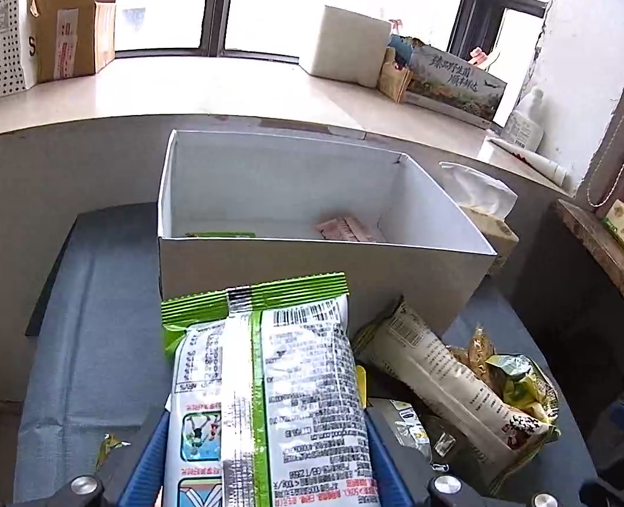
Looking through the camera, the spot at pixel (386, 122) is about 54.0 centimeters away.
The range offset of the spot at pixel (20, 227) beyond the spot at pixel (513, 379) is 11.0 centimeters.
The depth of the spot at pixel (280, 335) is 12.3 centimeters.
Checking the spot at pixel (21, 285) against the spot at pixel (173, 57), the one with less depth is the spot at pixel (21, 285).
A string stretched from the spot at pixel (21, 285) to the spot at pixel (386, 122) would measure 63.8 centimeters.
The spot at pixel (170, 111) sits 38.7 centimeters from the camera.
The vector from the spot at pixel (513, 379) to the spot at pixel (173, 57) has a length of 91.5 centimeters.
